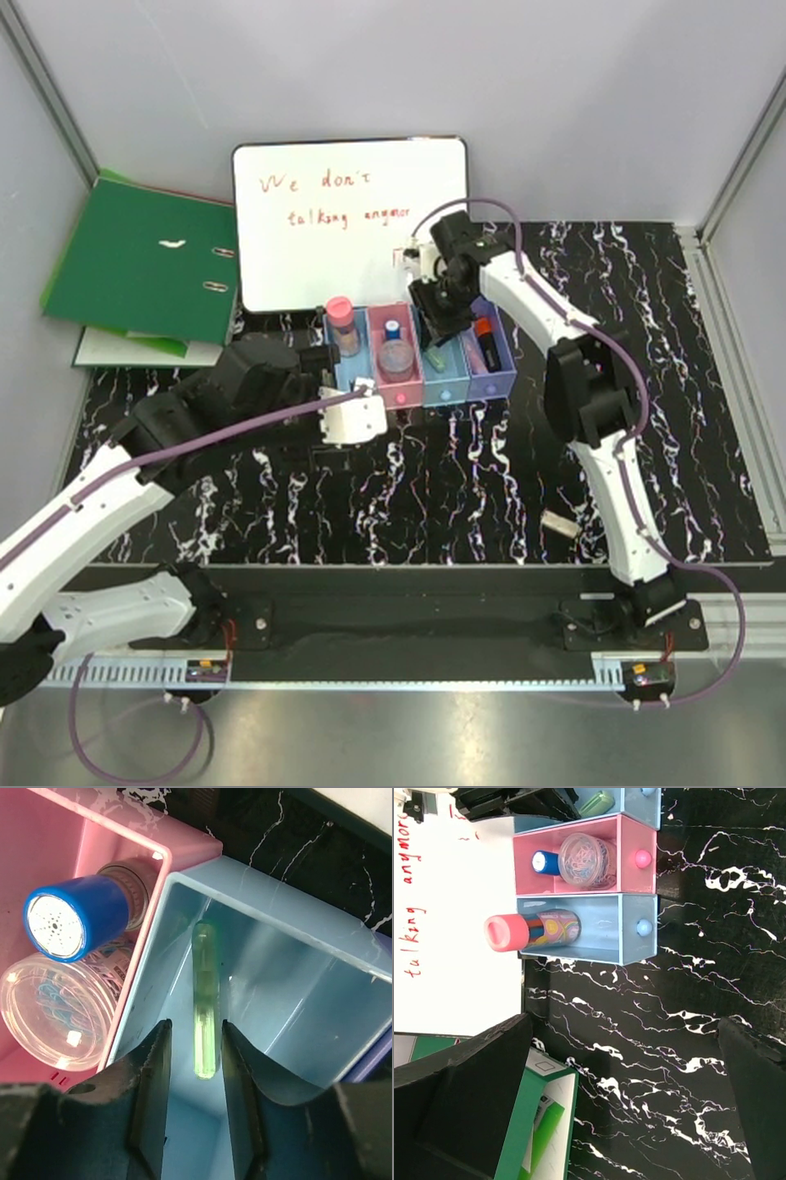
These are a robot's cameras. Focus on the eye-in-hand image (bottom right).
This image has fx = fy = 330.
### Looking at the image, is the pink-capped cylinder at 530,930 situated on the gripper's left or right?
left

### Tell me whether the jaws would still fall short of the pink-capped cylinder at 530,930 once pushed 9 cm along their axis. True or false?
true

